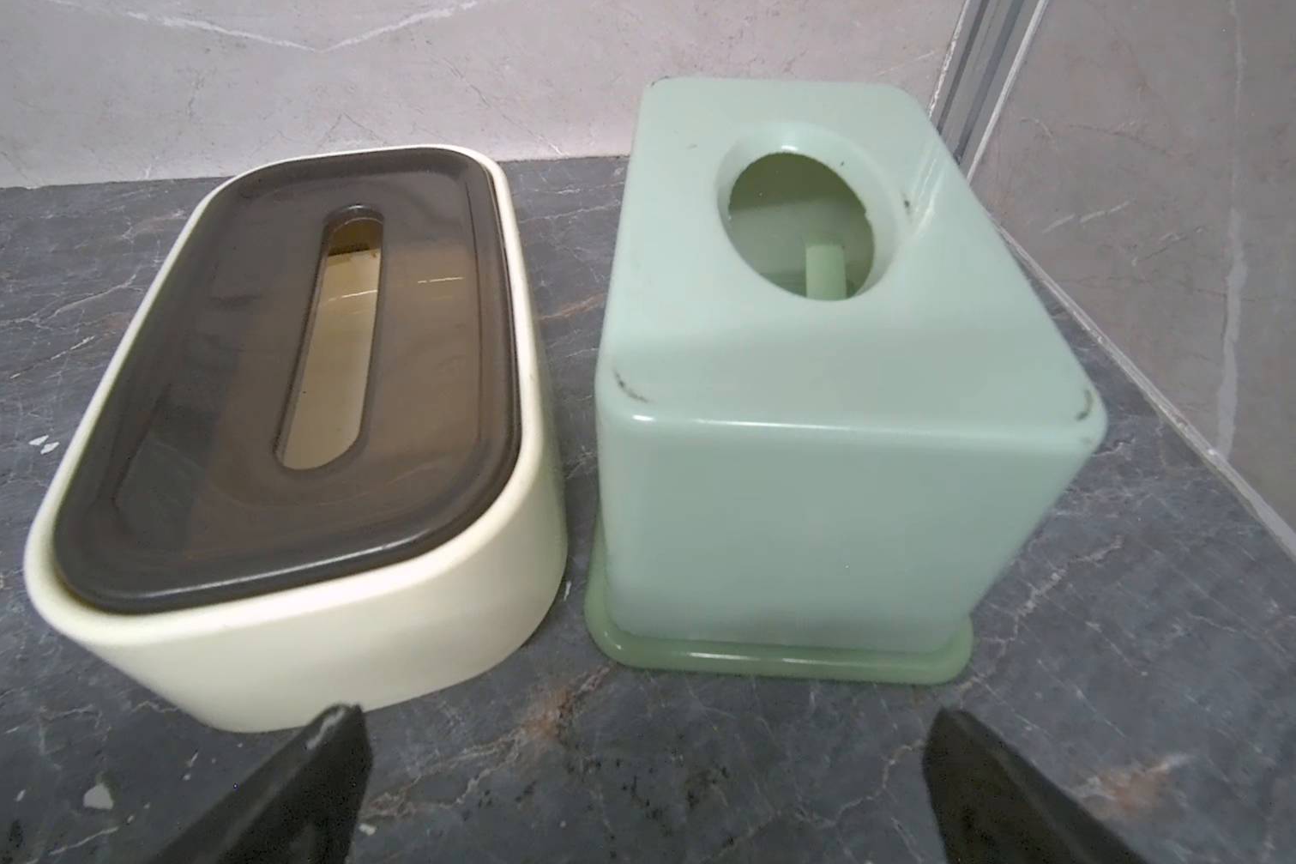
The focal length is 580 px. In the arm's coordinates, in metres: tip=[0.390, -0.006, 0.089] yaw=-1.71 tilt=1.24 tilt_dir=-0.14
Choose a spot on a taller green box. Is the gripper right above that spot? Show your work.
Taller green box: pixel (825, 424)
Going straight down, the gripper lands at: (652, 840)
Offset right in the picture ≈ 0.033 m
Offset up in the picture ≈ 0.048 m
Picture right, in the arm's axes = (cos(yaw), sin(yaw)) = (cos(-1.71), sin(-1.71)) = (-0.139, -0.990)
Picture up, in the arm's axes = (-sin(yaw), cos(yaw)) = (0.990, -0.139)
Move = offset right × picture right + offset up × picture up = 0.033 × (-0.139, -0.990) + 0.048 × (0.990, -0.139) = (0.043, -0.039) m
Goal = tip + move = (0.390, -0.006) + (0.043, -0.039) = (0.433, -0.045) m
Distance to move = √(0.043² + (-0.039)²) = 0.058 m
Lined up (within 0.02 m)? 0.058 ≥ 0.02, so no
